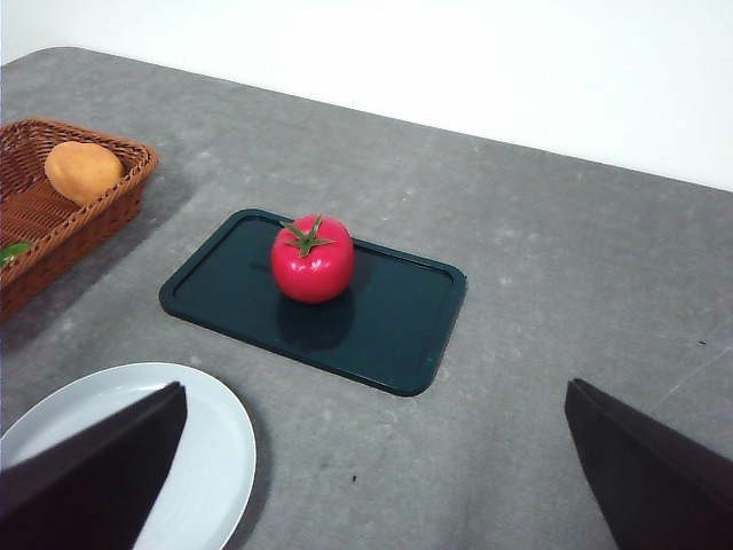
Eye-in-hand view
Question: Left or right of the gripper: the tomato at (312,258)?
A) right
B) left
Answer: B

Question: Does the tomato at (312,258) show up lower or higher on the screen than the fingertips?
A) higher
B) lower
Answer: A

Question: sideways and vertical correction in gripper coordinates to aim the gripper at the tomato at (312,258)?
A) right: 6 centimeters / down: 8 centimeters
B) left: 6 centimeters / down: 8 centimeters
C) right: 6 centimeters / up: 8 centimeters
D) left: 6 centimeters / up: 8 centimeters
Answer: B

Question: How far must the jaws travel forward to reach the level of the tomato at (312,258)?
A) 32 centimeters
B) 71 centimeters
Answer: A

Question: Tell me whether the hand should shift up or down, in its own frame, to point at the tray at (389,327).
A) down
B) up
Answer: A

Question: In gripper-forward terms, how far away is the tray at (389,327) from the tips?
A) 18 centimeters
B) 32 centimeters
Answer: B

